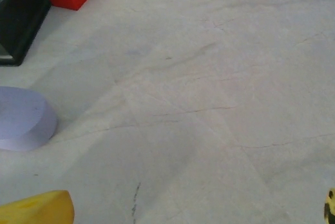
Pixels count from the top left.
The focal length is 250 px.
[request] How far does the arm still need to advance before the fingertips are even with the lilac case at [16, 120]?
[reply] 2.9 in ahead.
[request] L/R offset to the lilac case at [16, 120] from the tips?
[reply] Around 4.6 in to the left.
